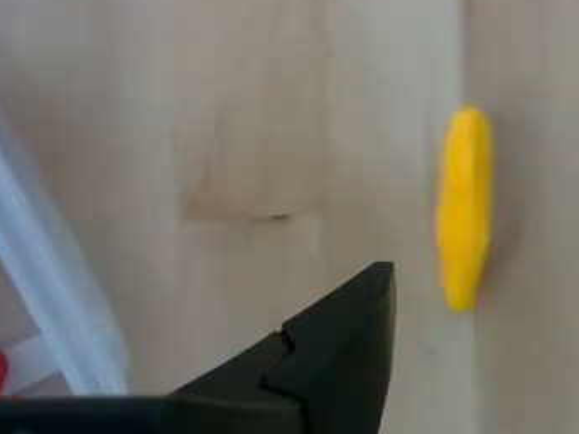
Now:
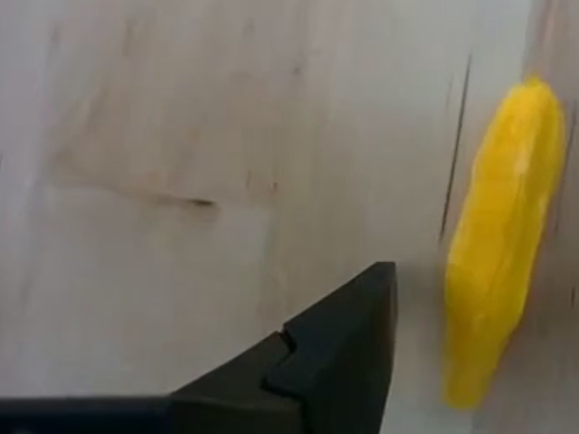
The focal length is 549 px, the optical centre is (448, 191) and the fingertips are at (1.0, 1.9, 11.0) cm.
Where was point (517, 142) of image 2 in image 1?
[464, 147]
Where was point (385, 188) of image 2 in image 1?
[388, 193]
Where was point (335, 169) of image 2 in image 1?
[356, 186]
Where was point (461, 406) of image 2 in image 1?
[461, 309]
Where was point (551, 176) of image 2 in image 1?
[487, 163]
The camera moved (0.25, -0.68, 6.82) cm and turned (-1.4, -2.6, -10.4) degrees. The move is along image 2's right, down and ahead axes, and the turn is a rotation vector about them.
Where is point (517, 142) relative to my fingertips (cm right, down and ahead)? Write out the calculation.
Same point in image 1: (464, 147)
Lens distortion: small, but the shift is too small to rely on once the turn is undone
Estimated depth ~ 9.9 cm
Right of the camera = (x - centre x) * depth / focal length = (517 - 448) * 9.9 / 549 = 1.2 cm
Down from the camera = (y - centre y) * depth / focal length = (142 - 191) * 9.9 / 549 = -0.9 cm
From the fingertips = (right, down, depth) - fingertips = (1.2, -0.9, 9.9) - (1.0, 1.9, 11.0) = (0.2, -2.8, -1.1) cm
If I closed now, would that point be between the fingertips? no
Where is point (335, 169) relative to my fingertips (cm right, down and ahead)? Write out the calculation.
Same point in image 1: (356, 186)
Lens distortion: small
With the camera's turn undone = (356, 186) rotated by (1.4, 2.6, 10.4) degrees = (385, 159)
Parallax in x = 385 - 335 = 50 px
Pixels from centre = 385 - 448 = -63 px
Depth = (focal length * move right - pixels from centre * move ahead) / parallax = (549 * 0.25 - (-63) * 6.82) / 50 = (137.25 - (-429.66)) / 50 = 566.91 / 50 = 11.3 cm
Right of the camera = (x - centre x) * depth / focal length = (335 - 448) * 11.3 / 549 = -2.3 cm
Down from the camera = (y - centre y) * depth / focal length = (169 - 191) * 11.3 / 549 = -0.5 cm
From the fingertips = (right, down, depth) - fingertips = (-2.3, -0.5, 11.3) - (1.0, 1.9, 11.0) = (-3.3, -2.4, 0.3) cm
If I closed now, would that point be between the fingertips? no
